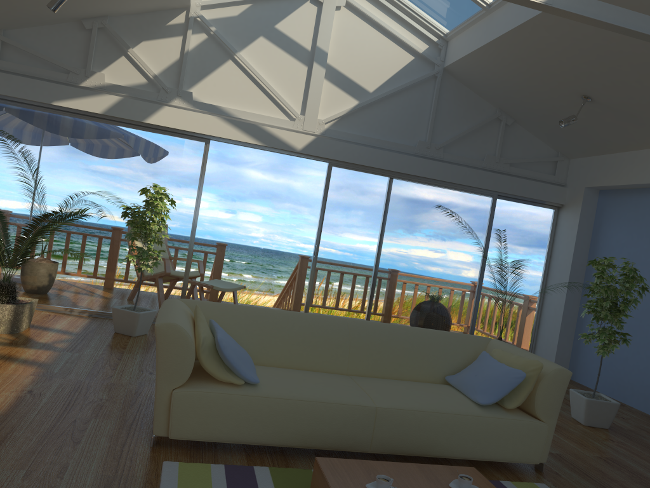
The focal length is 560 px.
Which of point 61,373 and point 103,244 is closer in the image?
point 61,373

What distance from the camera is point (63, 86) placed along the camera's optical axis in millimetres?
5410

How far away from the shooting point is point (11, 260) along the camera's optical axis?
15.0 ft

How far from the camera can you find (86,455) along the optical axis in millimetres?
2654

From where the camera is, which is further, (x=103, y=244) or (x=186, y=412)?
(x=103, y=244)

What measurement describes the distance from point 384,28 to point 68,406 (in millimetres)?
4925

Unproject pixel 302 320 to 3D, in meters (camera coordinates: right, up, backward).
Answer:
(-0.15, -0.50, -3.71)

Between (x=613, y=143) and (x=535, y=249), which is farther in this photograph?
(x=535, y=249)

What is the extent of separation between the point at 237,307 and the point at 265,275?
9.04 metres

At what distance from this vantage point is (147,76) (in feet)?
18.6

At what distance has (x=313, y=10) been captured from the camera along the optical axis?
19.7 feet

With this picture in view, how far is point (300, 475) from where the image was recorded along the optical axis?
278cm

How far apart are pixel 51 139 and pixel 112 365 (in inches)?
104

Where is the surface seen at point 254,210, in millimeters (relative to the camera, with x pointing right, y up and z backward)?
(-1577, 743, -12543)

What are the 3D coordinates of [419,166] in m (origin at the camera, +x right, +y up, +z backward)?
(1.05, 0.86, -6.28)

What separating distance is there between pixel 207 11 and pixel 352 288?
3284 mm

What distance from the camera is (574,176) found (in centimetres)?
664

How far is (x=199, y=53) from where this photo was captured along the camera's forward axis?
5.77 m

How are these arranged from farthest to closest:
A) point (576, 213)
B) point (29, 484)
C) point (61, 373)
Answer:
point (576, 213), point (61, 373), point (29, 484)

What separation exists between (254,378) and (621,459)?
8.87 ft

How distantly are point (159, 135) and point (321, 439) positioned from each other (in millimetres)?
3882

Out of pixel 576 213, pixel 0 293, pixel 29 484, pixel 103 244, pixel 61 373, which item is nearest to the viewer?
pixel 29 484

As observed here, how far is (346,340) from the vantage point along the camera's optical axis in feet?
12.1
